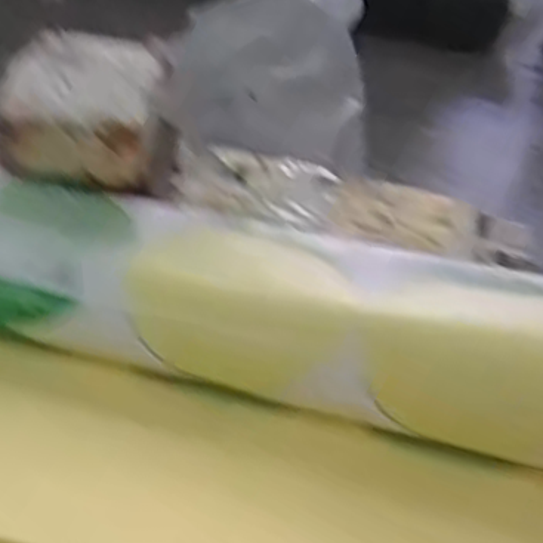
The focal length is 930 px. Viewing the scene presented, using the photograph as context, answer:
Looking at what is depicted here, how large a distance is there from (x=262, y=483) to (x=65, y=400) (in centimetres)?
13.9

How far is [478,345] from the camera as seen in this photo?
2.145 ft

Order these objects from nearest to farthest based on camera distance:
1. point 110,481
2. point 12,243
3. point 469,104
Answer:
point 110,481 < point 12,243 < point 469,104

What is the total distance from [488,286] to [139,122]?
0.284 m

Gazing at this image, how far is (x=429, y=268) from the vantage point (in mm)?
701

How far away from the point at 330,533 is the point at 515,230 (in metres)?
0.376

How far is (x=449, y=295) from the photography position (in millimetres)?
700

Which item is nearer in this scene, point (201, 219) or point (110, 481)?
point (110, 481)

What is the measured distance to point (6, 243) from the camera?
0.649 meters

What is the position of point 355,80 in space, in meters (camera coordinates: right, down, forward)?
(0.104, -0.239, 1.197)

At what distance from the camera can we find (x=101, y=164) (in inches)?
27.25

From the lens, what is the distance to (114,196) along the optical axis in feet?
2.317

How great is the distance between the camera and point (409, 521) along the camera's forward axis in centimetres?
57.2

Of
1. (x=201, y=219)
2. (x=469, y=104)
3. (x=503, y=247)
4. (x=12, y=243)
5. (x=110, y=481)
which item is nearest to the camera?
(x=110, y=481)

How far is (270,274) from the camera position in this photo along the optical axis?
0.682 meters

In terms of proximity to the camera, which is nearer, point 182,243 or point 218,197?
point 182,243

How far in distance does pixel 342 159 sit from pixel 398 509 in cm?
72.9

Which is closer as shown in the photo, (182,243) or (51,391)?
(51,391)

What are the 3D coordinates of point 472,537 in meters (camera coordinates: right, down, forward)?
(0.121, 0.161, 0.566)

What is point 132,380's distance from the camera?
609 mm

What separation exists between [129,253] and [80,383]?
11.0 centimetres

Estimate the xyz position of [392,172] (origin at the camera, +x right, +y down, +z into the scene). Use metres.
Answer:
(0.272, -0.223, 2.153)

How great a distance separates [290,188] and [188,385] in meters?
0.255
